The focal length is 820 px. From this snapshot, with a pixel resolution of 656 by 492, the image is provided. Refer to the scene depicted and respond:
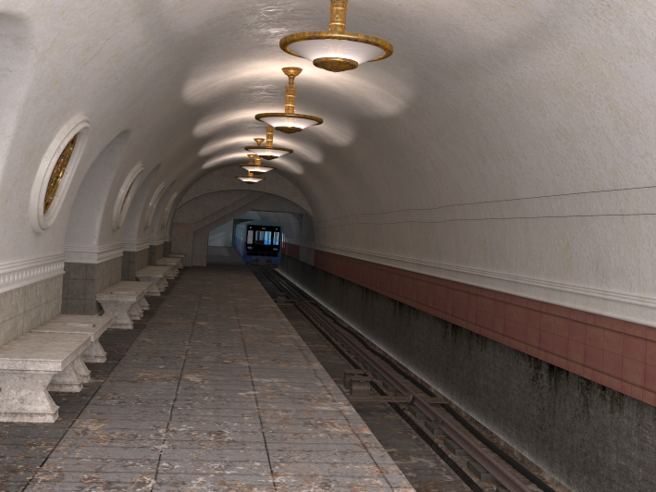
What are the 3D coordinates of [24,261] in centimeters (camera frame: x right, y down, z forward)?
(-282, 14, 764)

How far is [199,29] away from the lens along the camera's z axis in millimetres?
8485

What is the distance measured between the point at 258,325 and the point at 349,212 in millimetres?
9513

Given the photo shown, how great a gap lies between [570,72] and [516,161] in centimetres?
247

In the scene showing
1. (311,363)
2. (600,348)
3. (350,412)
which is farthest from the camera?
(311,363)

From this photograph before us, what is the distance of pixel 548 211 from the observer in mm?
9258

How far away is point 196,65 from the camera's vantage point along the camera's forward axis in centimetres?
1021

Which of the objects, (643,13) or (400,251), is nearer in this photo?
(643,13)

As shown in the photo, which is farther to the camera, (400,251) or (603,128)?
(400,251)

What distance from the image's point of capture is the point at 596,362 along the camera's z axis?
27.0ft

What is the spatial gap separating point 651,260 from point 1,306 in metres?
5.61

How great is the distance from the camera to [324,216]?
28466mm

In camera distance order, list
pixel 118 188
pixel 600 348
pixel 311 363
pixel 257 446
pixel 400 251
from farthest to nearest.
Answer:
pixel 400 251, pixel 118 188, pixel 311 363, pixel 600 348, pixel 257 446

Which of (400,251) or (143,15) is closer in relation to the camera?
(143,15)

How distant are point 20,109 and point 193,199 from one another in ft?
84.6

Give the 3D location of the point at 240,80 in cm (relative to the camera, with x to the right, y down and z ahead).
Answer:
(-135, -254, 1256)

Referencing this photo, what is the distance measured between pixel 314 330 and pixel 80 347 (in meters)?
15.9

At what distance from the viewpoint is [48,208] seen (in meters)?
8.27

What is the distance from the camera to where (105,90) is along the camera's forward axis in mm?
8163

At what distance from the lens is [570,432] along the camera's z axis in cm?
897

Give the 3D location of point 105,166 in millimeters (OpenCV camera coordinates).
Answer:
(-3243, -1170, 11958)

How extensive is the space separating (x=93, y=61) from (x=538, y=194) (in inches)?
202

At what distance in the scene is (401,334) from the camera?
1721 centimetres
